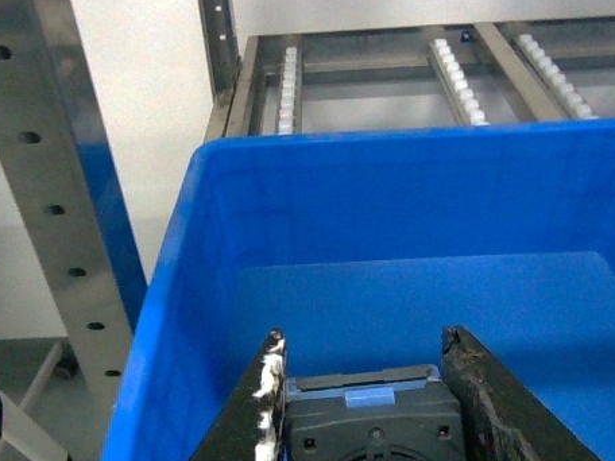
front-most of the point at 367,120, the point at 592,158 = point at 592,158
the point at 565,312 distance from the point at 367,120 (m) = 0.73
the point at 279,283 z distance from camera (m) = 0.57
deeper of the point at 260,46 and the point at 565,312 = point at 260,46
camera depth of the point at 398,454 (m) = 0.08
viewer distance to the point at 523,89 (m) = 0.84
